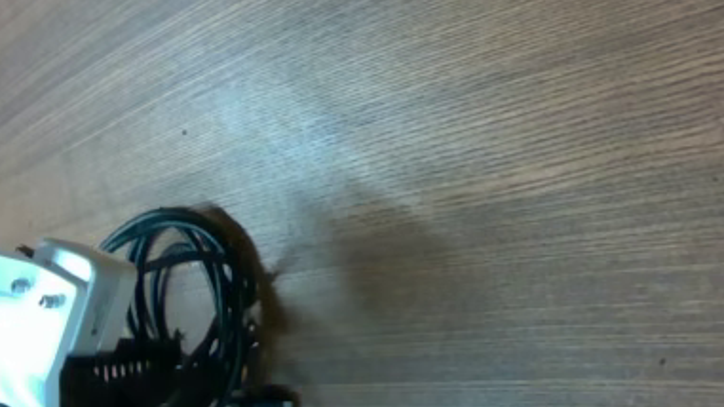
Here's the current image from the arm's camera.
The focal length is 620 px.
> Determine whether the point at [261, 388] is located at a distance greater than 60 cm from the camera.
no
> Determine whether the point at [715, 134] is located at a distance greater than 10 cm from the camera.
yes
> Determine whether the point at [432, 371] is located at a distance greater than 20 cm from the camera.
yes
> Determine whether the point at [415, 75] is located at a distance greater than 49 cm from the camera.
no
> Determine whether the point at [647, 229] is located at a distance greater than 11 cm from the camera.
yes
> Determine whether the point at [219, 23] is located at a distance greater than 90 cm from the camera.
no
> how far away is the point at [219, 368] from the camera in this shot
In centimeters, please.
34.2 cm
